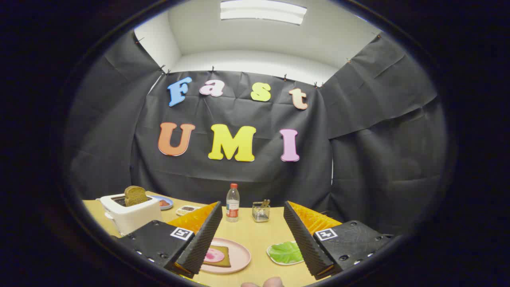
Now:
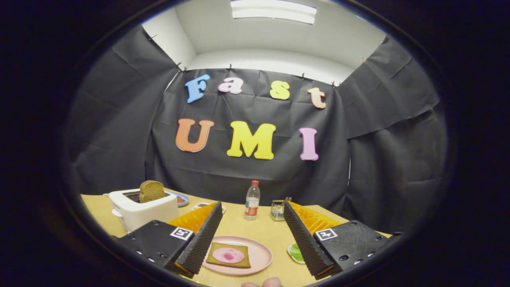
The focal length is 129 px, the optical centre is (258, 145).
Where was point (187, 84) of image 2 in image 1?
[169, 87]
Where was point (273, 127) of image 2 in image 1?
[253, 129]
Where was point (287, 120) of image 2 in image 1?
[267, 122]
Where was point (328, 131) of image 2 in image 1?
[310, 132]
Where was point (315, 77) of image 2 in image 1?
[297, 78]
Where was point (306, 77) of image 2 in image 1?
[288, 78]
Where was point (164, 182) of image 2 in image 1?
[149, 186]
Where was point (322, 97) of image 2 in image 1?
[303, 98]
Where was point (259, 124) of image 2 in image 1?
[239, 126]
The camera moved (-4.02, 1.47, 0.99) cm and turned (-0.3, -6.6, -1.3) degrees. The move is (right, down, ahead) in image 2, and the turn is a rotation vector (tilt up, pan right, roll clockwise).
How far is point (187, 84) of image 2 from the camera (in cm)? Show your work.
Same point in image 1: (169, 87)
Lens distortion: too large to triangulate
Depth ≈ 101.2 cm
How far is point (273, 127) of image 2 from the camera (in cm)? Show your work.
Same point in image 1: (253, 129)
Lens distortion: small
With the camera's turn undone = (253, 129) rotated by (0.3, 6.6, 1.3) degrees = (268, 128)
Disparity in x = 268 - 273 = -5 px, too small to triangulate
Depth ≈ 103.3 cm
